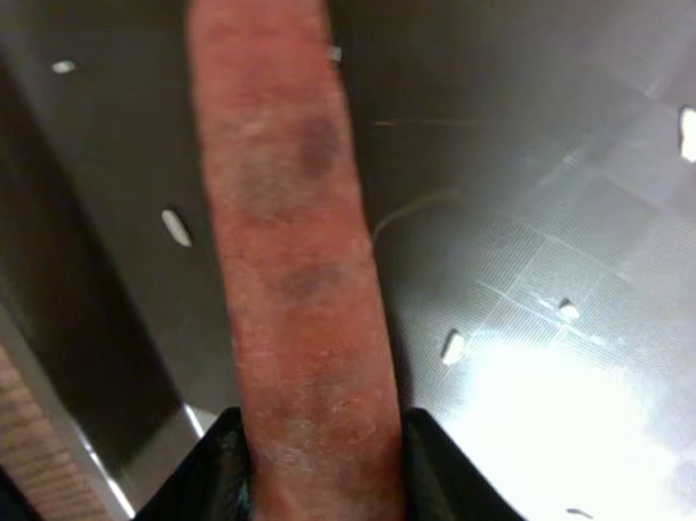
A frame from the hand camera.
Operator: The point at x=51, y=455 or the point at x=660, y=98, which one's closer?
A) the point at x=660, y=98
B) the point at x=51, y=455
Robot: A) the point at x=660, y=98
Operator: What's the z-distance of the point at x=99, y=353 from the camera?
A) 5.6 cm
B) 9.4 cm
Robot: B) 9.4 cm
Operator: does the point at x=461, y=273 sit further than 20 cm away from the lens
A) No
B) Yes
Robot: A) No
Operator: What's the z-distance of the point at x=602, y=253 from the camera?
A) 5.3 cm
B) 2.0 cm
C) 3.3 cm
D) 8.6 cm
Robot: D) 8.6 cm
